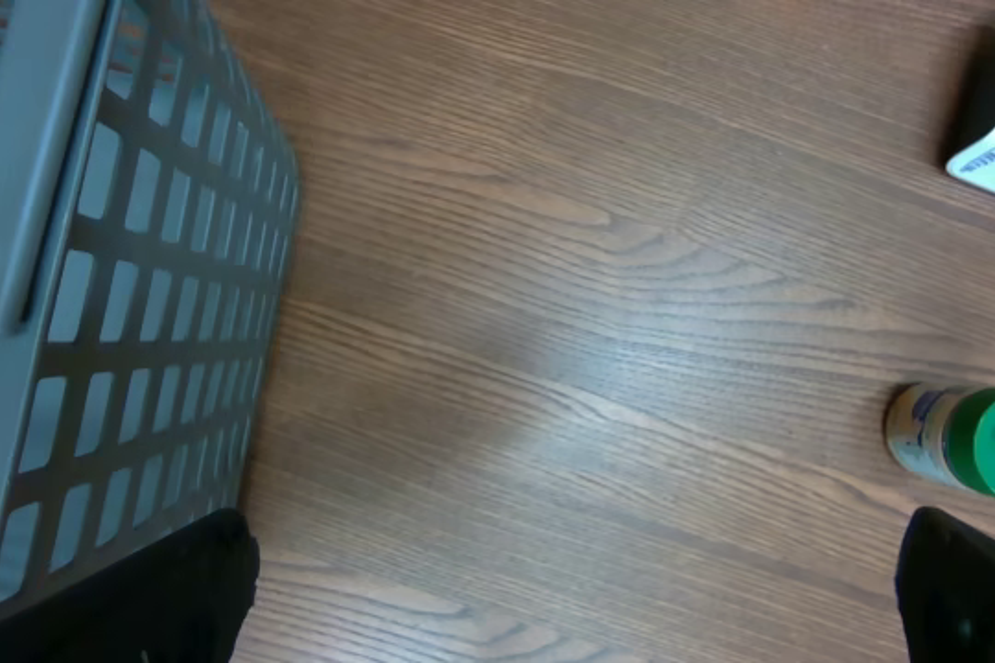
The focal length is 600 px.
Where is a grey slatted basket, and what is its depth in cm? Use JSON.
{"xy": [129, 172], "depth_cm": 17.2}
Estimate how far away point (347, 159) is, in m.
0.40
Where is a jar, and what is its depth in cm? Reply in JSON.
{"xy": [984, 439], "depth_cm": 34.2}
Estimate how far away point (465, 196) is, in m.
0.41
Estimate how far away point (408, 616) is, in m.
0.40
